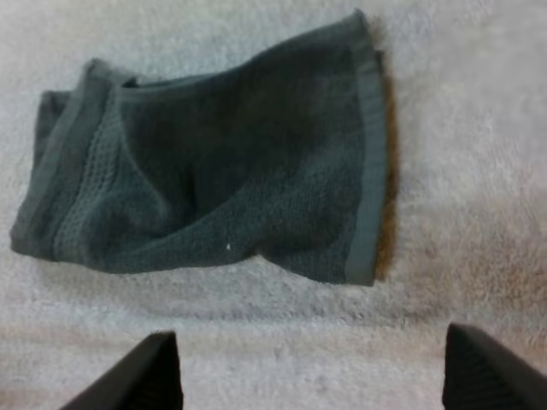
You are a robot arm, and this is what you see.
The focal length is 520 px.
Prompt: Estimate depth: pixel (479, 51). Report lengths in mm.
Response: 294 mm

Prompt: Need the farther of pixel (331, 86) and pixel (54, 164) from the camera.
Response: Pixel (54, 164)

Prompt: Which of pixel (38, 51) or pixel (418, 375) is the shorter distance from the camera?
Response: Pixel (418, 375)

